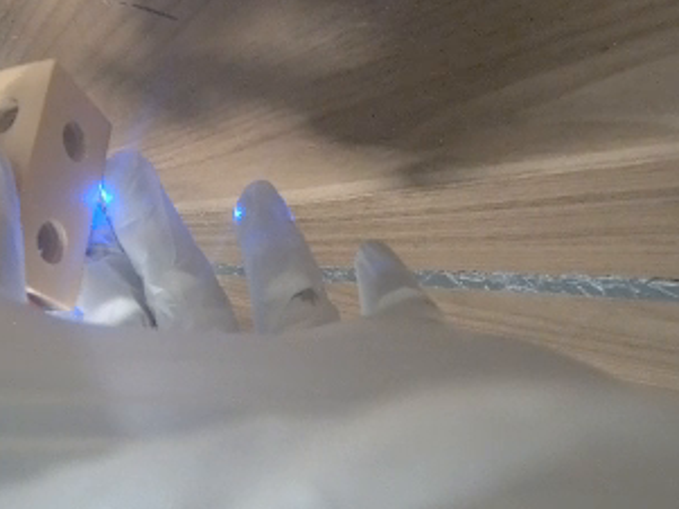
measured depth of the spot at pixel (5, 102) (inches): 4.7
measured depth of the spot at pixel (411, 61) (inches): 7.1
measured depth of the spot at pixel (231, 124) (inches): 9.7
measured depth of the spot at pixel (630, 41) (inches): 6.1
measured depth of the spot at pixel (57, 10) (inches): 8.6
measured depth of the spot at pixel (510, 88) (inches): 7.0
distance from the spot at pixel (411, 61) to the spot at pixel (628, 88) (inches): 2.3
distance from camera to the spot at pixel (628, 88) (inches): 6.6
